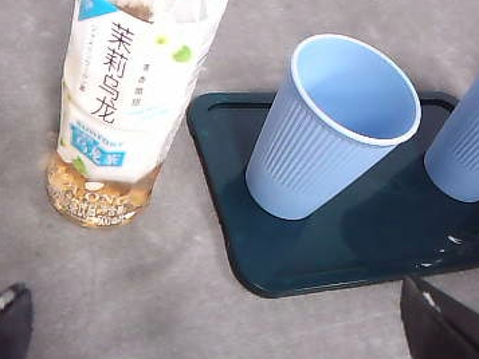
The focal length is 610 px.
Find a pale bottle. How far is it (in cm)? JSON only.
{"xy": [130, 58], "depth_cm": 25.3}
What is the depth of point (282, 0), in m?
0.560
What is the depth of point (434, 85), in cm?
56.0
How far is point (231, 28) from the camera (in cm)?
51.5
